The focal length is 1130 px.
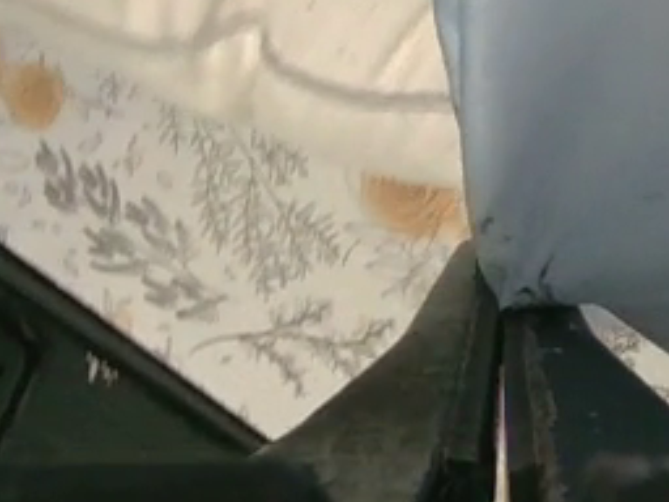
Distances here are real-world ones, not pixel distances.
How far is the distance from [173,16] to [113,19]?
29 millimetres

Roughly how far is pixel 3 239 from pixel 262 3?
0.504 feet

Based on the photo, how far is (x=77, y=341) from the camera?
0.490 meters

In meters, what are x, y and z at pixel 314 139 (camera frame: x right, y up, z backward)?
(-0.006, 0.043, -0.440)

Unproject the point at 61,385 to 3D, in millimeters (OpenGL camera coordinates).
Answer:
(-109, -54, -494)

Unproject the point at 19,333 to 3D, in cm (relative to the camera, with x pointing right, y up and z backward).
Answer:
(-12.7, -3.2, -49.7)

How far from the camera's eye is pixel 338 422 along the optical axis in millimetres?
90

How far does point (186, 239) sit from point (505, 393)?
1.230 feet

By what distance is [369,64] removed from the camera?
430 mm

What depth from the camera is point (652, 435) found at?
0.083 m

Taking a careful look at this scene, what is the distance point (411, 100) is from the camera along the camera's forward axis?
0.423 meters

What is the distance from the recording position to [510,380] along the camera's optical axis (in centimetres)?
9.9

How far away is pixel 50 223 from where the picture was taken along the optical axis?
1.623 ft

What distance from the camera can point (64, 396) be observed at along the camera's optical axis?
0.493 meters

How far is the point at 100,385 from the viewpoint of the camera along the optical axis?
19.12 inches
